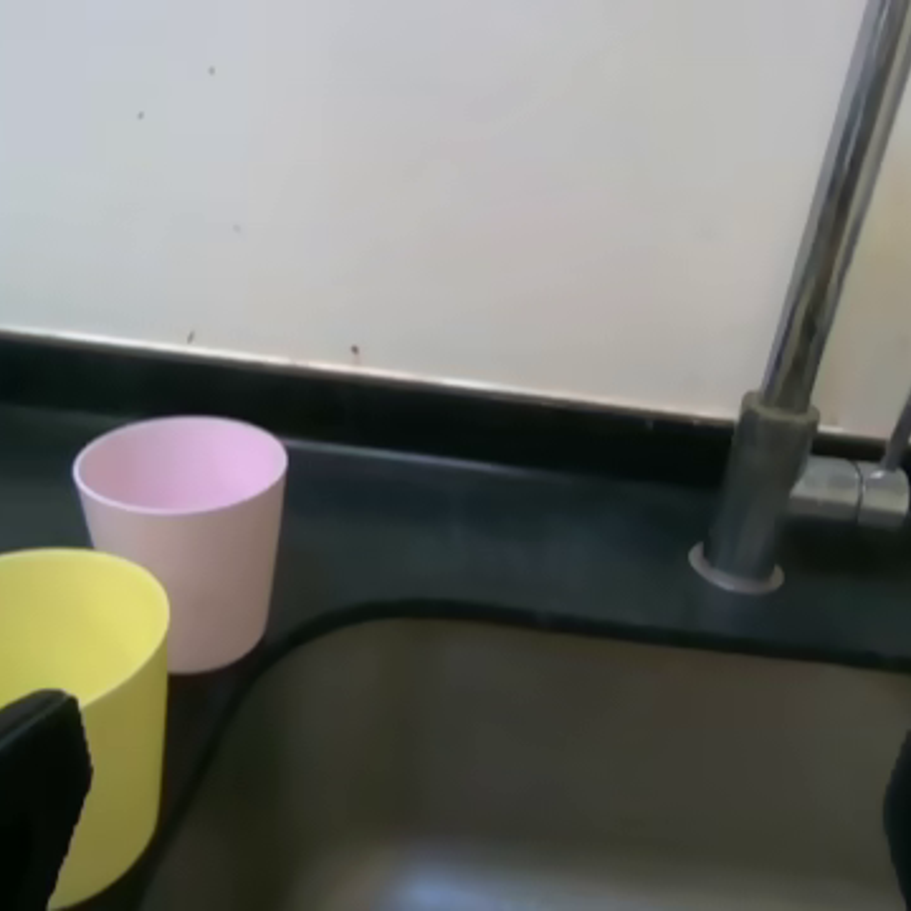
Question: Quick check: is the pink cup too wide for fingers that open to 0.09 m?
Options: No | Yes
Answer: No

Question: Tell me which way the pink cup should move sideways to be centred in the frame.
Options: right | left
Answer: right

